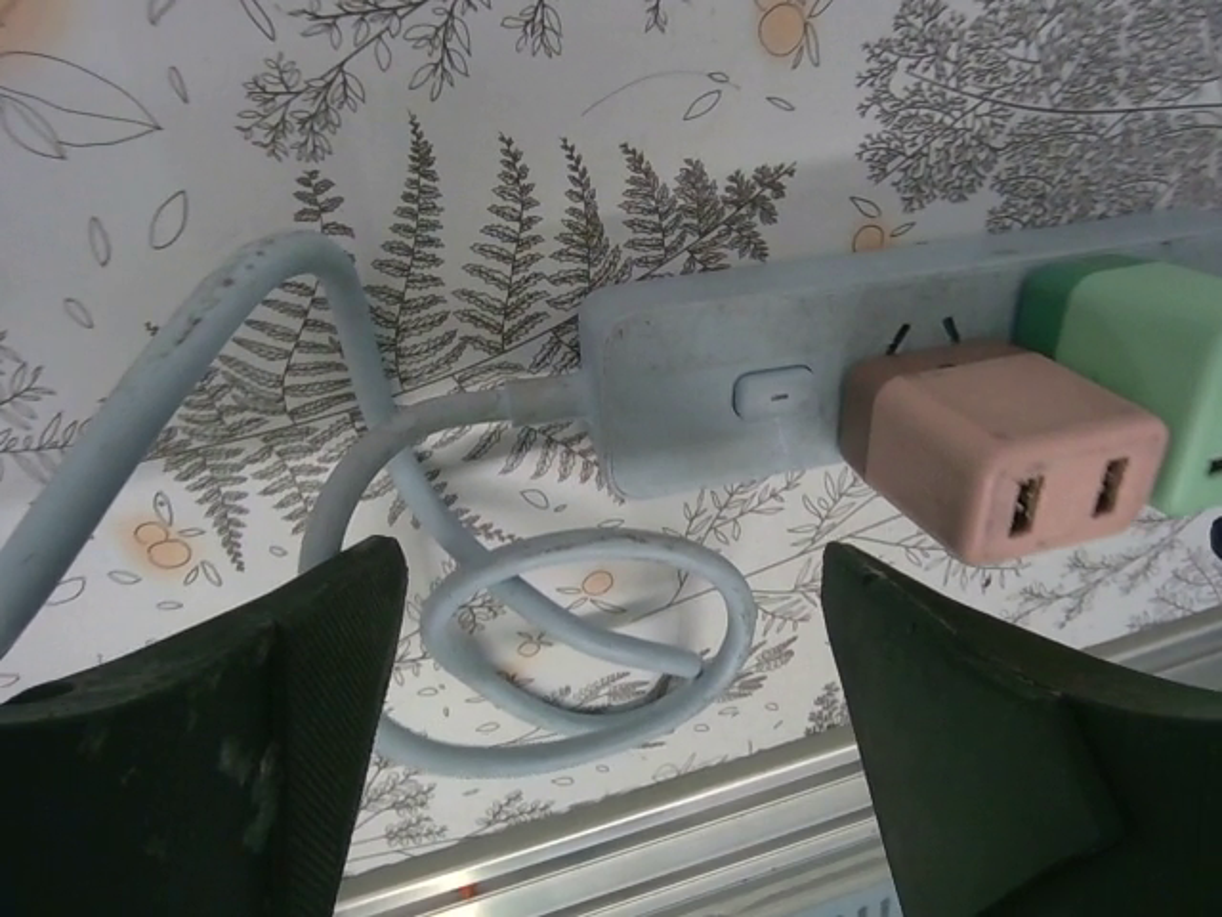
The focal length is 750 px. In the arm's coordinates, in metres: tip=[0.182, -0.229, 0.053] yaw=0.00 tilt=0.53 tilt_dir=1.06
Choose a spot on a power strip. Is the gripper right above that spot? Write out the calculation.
Power strip: pixel (715, 371)
Spot straight below the gripper: (562, 465)
Gap right in the picture: about 0.026 m
Gap up in the picture: about 0.031 m
Picture right, in the arm's axes = (cos(yaw), sin(yaw)) = (cos(0.00), sin(0.00)) = (1.000, 0.000)
Picture up, in the arm's axes = (-sin(yaw), cos(yaw)) = (0.000, 1.000)
Move = gap right * picture right + gap up * picture up = 0.026 * (1.000, 0.000) + 0.031 * (0.000, 1.000) = (0.026, 0.031) m
Goal = tip + move = (0.182, -0.229) + (0.026, 0.031) = (0.208, -0.198) m
Distance to move = sqrt(0.026^2 + 0.031^2) = 0.040 m
Lined up (within 0.02 m)? 0.040 >= 0.02, so no
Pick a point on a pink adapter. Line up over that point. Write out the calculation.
Pink adapter: pixel (990, 444)
Spot straight below the gripper: (562, 465)
Gap right in the picture: about 0.061 m
Gap up in the picture: about 0.027 m
Picture right, in the arm's axes = (cos(yaw), sin(yaw)) = (cos(0.00), sin(0.00)) = (1.000, 0.000)
Picture up, in the arm's axes = (-sin(yaw), cos(yaw)) = (0.000, 1.000)
Move = gap right * picture right + gap up * picture up = 0.061 * (1.000, 0.000) + 0.027 * (0.000, 1.000) = (0.061, 0.027) m
Goal = tip + move = (0.182, -0.229) + (0.061, 0.027) = (0.243, -0.202) m
Distance to move = sqrt(0.061^2 + 0.027^2) = 0.067 m
Lined up to begin with (within 0.02 m)? 0.067 >= 0.02, so no
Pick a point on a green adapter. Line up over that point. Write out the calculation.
Green adapter: pixel (1135, 325)
Spot straight below the gripper: (562, 465)
Gap right in the picture: about 0.097 m
Gap up in the picture: about 0.044 m
Picture right, in the arm's axes = (cos(yaw), sin(yaw)) = (cos(0.00), sin(0.00)) = (1.000, 0.000)
Picture up, in the arm's axes = (-sin(yaw), cos(yaw)) = (0.000, 1.000)
Move = gap right * picture right + gap up * picture up = 0.097 * (1.000, 0.000) + 0.044 * (0.000, 1.000) = (0.097, 0.044) m
Goal = tip + move = (0.182, -0.229) + (0.097, 0.044) = (0.279, -0.185) m
Distance to move = sqrt(0.097^2 + 0.044^2) = 0.107 m
Lined up to begin with (within 0.02 m)? 0.107 >= 0.02, so no
